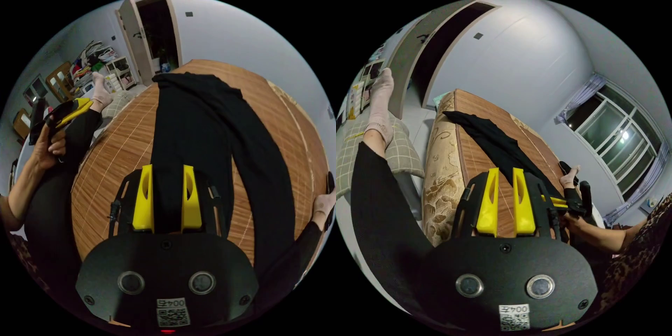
(1) Estimate the true distance between the black pants near x=490, y=140 and the spot at x=501, y=127.
1. 37.5 centimeters 2. 26.1 centimeters 3. 53.8 centimeters
Solution: 1.
(2) Estimate the true distance between the bamboo-mat bed near x=476, y=164 and the spot at x=510, y=212.
1. 43.3 centimeters 2. 85.0 centimeters 3. 167.1 centimeters 4. 22.0 centimeters
Solution: 4.
(3) Estimate the true distance between the spot at x=551, y=107 and the spot at x=575, y=109.
1. 49.6 centimeters 2. 80.9 centimeters
Solution: 2.
(4) Estimate the true distance between the spot at x=558, y=113 and the spot at x=463, y=117.
1. 68.8 centimeters 2. 326.5 centimeters 3. 115.6 centimeters 4. 194.3 centimeters
Solution: 2.
(5) Is the bamboo-mat bed near x=476, y=164 more distant from the camera than 70 centimeters?
1. No 2. Yes
Solution: 1.
(6) Range to the black pants near x=490, y=140?
1. 95.8 centimeters 2. 53.4 centimeters
Solution: 2.
